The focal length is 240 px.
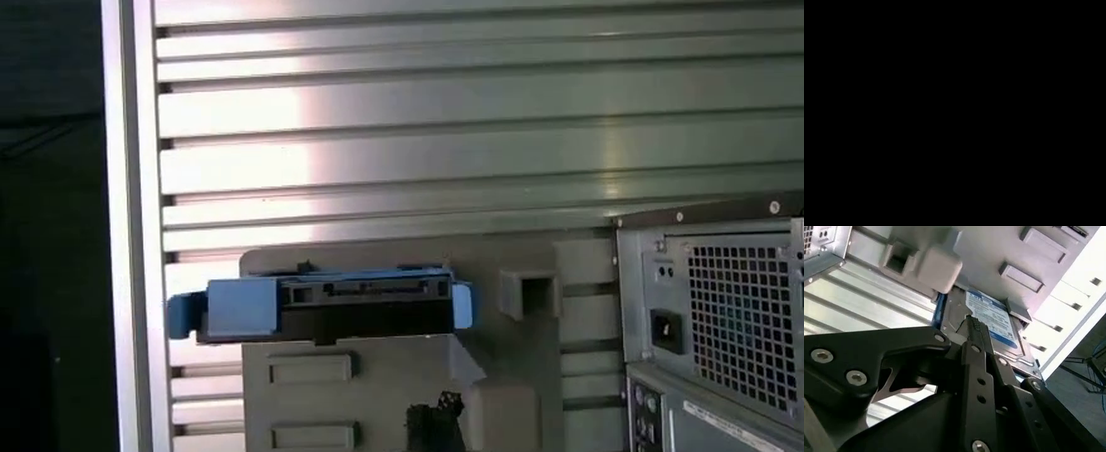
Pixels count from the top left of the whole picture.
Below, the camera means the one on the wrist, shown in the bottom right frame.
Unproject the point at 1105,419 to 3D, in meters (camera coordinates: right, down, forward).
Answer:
(0.982, 0.526, 1.556)

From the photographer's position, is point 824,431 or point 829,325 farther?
point 829,325

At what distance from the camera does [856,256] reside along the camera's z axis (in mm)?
321

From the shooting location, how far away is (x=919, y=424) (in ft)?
0.23

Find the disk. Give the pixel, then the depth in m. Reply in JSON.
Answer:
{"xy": [996, 322], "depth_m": 0.263}

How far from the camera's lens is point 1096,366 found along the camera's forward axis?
1.17 m

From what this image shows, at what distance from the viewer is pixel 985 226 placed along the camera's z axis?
0.956ft

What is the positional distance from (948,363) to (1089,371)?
1.38 meters

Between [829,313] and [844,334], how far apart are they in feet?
1.03

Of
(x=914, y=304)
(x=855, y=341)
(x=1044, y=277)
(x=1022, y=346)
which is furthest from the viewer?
(x=914, y=304)

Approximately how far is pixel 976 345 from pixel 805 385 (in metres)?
0.08

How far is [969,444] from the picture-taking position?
6.3 cm

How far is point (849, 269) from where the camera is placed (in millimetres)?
330

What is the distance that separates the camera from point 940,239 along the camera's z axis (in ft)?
0.99

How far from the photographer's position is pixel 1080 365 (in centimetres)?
128.3

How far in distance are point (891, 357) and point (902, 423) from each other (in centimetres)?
3.1

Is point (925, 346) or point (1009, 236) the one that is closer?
point (925, 346)

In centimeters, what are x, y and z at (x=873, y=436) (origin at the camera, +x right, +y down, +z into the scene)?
(-2.1, 2.5, 6.1)
